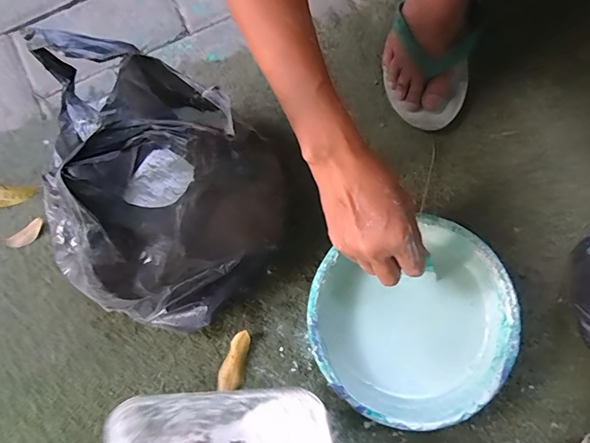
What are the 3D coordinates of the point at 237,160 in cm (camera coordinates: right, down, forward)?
(-4.7, -5.1, 35.6)

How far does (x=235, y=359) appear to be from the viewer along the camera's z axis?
0.464 meters

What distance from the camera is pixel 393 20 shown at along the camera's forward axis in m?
0.514

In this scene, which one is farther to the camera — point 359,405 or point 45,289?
point 45,289

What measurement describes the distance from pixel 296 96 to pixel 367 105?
214 mm

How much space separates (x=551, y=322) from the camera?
0.454 meters

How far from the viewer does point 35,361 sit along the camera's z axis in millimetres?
496

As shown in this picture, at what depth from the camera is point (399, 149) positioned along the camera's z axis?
505mm

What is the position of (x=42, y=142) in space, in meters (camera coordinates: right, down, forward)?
(-0.304, -0.096, 0.539)

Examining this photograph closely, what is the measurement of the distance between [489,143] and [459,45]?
118mm

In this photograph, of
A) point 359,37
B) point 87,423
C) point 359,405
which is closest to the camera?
point 359,405

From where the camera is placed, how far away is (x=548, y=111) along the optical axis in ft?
1.624

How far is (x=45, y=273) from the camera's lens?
1.677ft

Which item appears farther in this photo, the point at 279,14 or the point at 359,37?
the point at 359,37

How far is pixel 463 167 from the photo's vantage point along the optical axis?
1.607 ft

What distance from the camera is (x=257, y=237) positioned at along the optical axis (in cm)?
42.6

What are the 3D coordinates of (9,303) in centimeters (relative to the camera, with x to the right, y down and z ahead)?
(-32.4, 9.3, 50.9)

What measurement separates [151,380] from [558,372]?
0.443 meters

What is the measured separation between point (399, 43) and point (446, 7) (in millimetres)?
63

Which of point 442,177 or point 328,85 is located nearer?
point 328,85

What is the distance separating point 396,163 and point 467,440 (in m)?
0.314

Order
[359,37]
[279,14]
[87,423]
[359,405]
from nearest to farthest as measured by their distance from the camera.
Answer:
[279,14] → [359,405] → [87,423] → [359,37]

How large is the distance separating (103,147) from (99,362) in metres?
0.301
